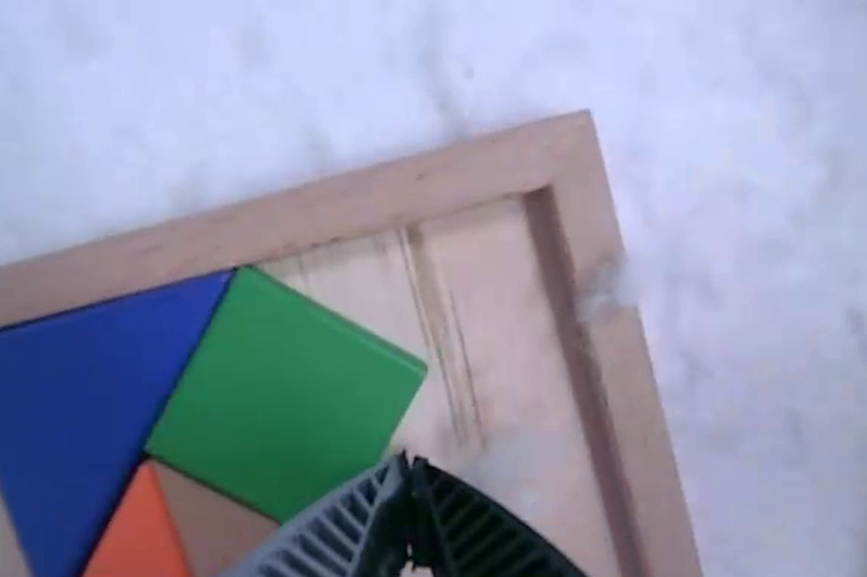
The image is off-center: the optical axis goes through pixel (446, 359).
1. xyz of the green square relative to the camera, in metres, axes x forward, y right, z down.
(0.113, -0.026, 0.007)
